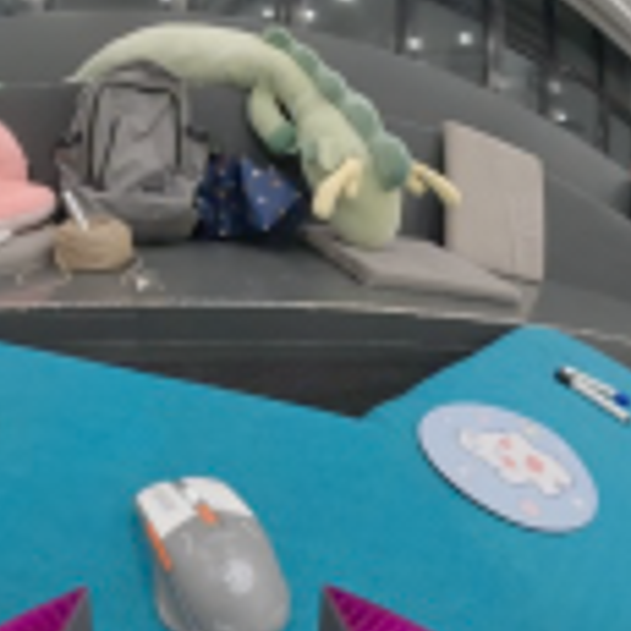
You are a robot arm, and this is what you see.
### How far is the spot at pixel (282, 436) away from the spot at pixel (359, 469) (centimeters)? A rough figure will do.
My estimate is 7 centimeters.

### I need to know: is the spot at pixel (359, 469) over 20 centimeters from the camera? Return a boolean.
True

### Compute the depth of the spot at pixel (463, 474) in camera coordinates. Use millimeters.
376 millimeters from the camera.

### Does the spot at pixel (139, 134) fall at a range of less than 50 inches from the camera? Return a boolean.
True

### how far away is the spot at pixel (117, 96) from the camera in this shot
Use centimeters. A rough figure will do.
About 92 centimeters.

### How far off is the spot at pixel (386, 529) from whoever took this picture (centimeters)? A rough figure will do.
The camera is 31 centimeters from the spot at pixel (386, 529).

